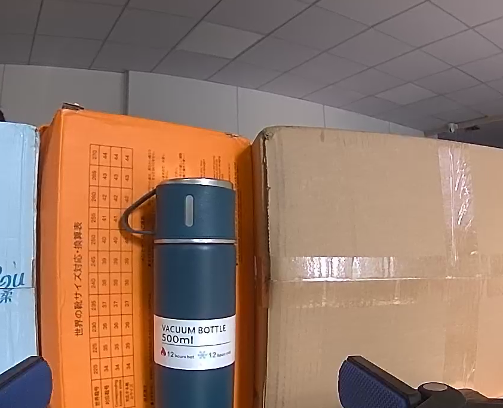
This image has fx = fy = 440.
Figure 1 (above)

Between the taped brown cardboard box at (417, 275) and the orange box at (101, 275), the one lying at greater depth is the taped brown cardboard box.
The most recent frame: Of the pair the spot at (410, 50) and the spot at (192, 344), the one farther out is the spot at (410, 50).
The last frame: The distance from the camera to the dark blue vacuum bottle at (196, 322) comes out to 1.1 feet.
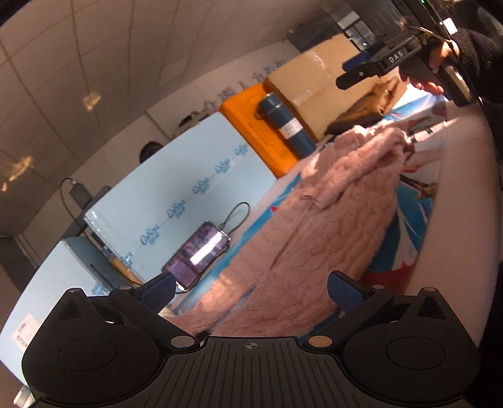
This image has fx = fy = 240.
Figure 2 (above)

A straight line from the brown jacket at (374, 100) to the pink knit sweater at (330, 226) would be 1.4 feet long.
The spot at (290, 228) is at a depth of 1.1 feet.
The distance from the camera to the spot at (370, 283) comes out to 0.6 feet.
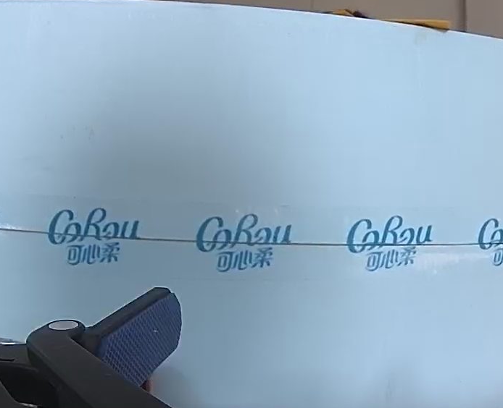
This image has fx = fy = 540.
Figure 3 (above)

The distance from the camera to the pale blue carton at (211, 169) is 1.0 feet.
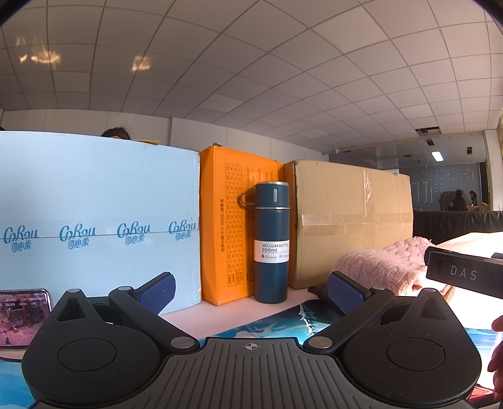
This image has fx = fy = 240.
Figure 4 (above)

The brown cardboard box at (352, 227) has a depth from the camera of 1.7 feet.
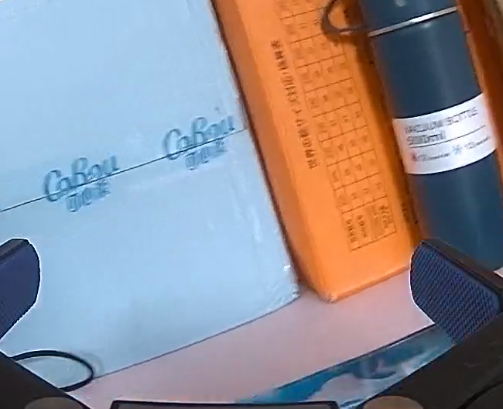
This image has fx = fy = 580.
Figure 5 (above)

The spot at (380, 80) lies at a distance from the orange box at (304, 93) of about 0.2 feet.
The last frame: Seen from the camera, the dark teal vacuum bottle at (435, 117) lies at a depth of 1.2 feet.
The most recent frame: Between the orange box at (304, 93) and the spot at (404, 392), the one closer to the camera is the spot at (404, 392).
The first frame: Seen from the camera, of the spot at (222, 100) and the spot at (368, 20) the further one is the spot at (222, 100).
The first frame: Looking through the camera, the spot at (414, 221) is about 1.4 feet away.
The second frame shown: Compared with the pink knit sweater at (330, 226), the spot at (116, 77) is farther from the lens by 6.4 feet.
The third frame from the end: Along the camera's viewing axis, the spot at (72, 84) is 1.0 feet out.
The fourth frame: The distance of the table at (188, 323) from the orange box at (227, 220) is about 0.6 feet.
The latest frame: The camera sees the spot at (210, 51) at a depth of 1.3 feet.
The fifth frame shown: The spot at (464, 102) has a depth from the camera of 1.2 feet.
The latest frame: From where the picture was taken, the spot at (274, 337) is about 1.3 feet away.
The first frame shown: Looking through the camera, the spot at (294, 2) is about 10.0 feet away.
